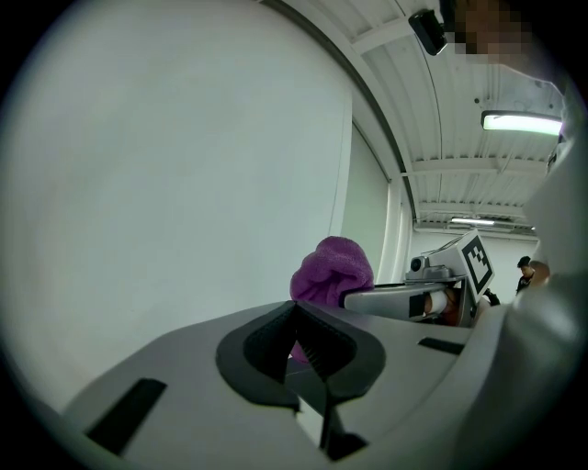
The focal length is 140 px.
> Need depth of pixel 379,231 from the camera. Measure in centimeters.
173.6 centimeters
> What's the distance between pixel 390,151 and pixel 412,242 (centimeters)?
402.2 centimeters
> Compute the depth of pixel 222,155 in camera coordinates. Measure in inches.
12.7 inches
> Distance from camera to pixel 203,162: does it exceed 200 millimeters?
yes
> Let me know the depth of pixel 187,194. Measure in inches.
11.1 inches
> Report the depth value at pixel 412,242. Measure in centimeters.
395.6 centimeters
